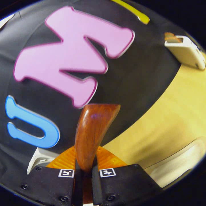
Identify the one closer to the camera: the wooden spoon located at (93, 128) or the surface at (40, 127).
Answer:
The wooden spoon located at (93, 128)
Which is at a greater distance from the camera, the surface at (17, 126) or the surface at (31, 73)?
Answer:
The surface at (17, 126)
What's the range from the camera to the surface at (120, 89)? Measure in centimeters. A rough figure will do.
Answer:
33 centimetres
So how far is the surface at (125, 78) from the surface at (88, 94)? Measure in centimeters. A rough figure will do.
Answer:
15 centimetres
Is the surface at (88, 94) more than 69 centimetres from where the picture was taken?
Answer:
No
